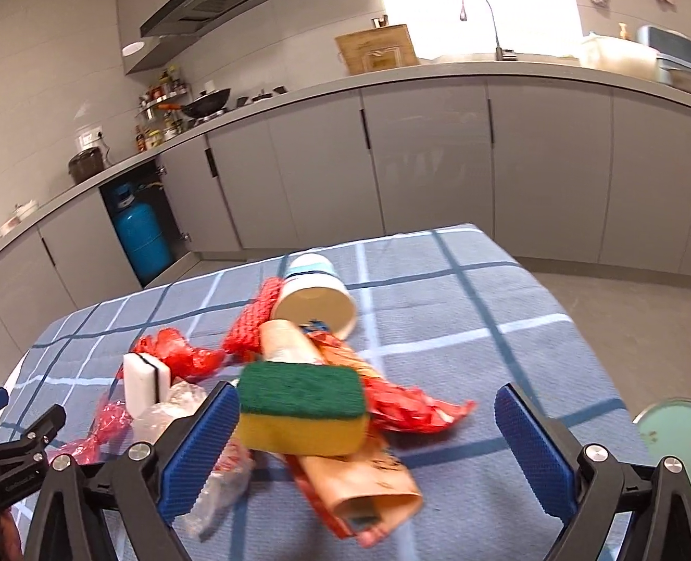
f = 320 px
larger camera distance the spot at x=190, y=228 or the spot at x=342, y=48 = The spot at x=190, y=228.
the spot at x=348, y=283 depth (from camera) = 36.4 centimeters.
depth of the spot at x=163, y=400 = 21.7 centimeters.
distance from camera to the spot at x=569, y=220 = 89.6 centimeters.
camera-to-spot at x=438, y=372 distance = 23.3 centimeters.
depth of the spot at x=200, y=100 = 143.9 centimeters.
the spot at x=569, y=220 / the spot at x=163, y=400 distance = 118.0 centimeters.
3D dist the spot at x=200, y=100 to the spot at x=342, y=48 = 80.7 centimeters.
